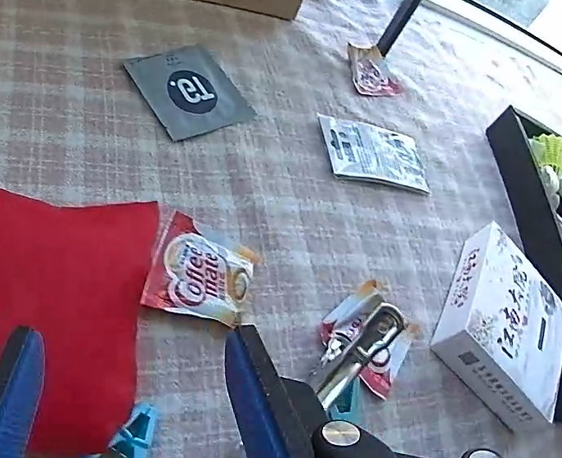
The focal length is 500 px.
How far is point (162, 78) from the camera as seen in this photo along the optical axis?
32.3 centimetres

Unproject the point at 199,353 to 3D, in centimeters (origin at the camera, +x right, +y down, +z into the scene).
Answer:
(-4.0, 6.4, 25.1)

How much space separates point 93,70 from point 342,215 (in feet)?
0.644

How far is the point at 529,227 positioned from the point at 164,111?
36.7 cm

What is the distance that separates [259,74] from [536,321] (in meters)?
0.293

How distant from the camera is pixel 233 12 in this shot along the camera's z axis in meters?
0.413

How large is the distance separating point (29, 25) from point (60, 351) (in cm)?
24.2

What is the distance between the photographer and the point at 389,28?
0.478 metres

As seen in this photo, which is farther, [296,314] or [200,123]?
[200,123]

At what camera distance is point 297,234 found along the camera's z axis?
322 mm

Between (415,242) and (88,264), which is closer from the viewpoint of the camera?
(88,264)

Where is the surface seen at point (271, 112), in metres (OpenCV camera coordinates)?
(-0.005, -0.085, 0.368)

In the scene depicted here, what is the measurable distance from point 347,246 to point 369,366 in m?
0.083

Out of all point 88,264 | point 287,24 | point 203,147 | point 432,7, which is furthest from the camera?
point 432,7

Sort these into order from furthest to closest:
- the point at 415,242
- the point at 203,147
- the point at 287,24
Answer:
the point at 287,24
the point at 415,242
the point at 203,147

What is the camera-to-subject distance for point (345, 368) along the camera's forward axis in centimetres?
27.2

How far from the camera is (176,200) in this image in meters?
0.288

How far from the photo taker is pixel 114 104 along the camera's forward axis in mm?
300

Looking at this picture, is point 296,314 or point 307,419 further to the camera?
point 296,314

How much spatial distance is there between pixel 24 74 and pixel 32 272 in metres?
0.161

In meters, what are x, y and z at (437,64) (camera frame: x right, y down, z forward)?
(0.195, -0.187, 0.560)

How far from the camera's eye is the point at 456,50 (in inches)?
24.29

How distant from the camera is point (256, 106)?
364 millimetres
